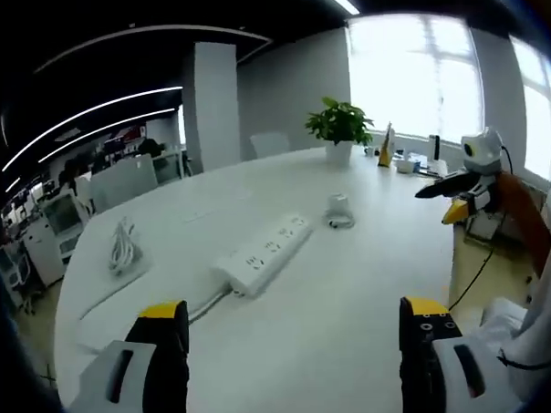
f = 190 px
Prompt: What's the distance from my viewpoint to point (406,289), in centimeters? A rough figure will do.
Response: Around 21 cm

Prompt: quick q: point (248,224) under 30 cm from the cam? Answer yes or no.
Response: No

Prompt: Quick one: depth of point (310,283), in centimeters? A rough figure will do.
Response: Around 26 cm

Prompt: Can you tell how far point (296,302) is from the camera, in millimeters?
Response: Around 229 mm

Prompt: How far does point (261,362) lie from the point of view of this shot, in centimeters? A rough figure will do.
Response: Around 15 cm

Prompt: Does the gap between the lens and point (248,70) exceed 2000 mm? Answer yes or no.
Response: Yes

